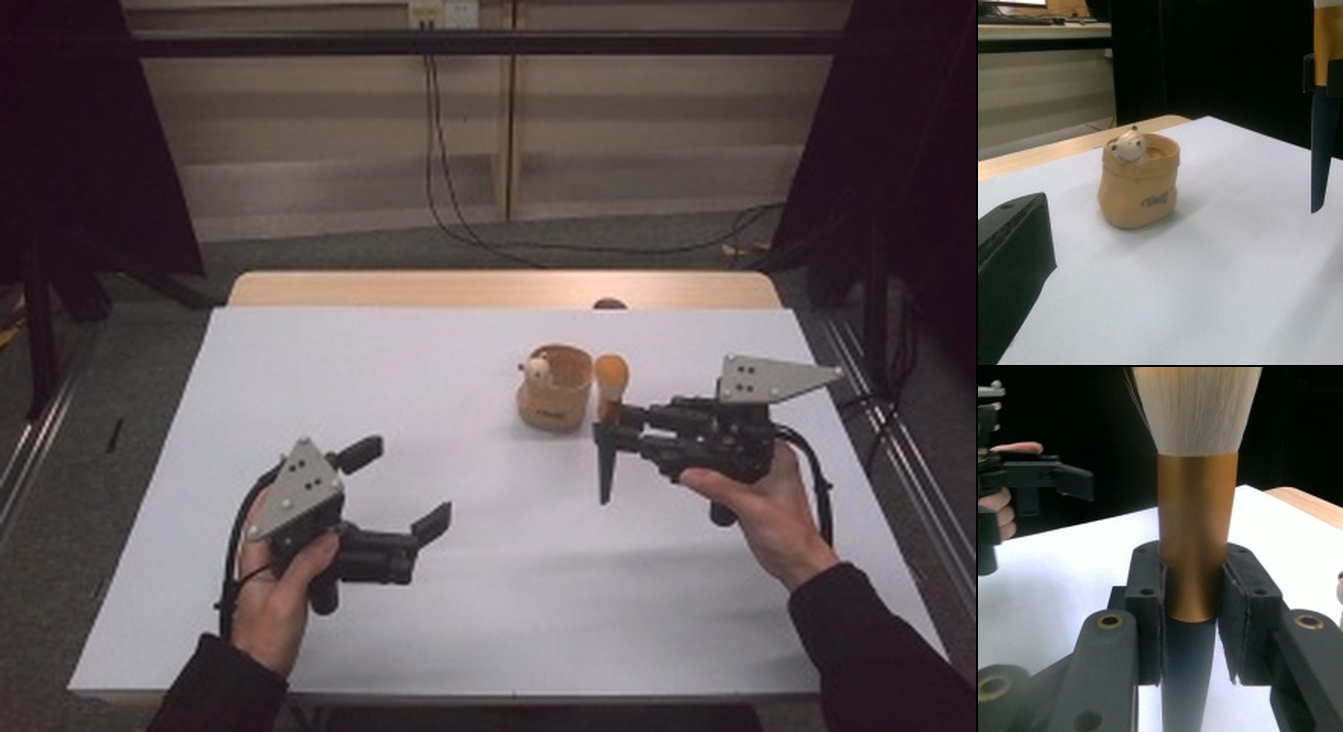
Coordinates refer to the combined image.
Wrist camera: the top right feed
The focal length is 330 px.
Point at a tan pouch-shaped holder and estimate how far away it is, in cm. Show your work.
Position in the image: (1138, 187)
Edges: (1101, 174), (1174, 180)
Size in pixels = √((1174 − 1101)² + (180 − 174)²) = 73 px
Actual size ≈ 7.2 cm
Distance = focal length × actual size ÷ size in pixels = 330 × 7.2 ÷ 73 = 32.5 cm
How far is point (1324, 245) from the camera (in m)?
0.331
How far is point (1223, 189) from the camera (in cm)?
41.9
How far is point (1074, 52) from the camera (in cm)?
160.3
